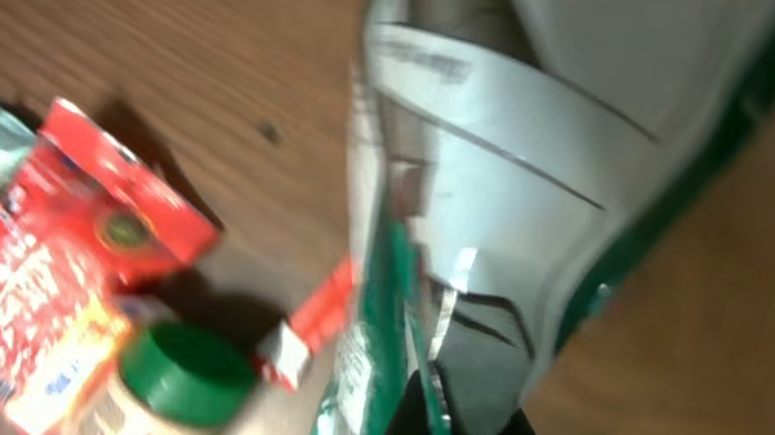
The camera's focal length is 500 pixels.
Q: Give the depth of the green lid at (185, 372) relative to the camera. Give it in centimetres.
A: About 24.6 cm
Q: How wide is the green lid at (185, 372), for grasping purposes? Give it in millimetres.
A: About 64 mm
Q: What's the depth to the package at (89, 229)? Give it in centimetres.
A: About 27.5 cm
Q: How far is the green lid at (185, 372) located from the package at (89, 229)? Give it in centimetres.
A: About 10.3 cm
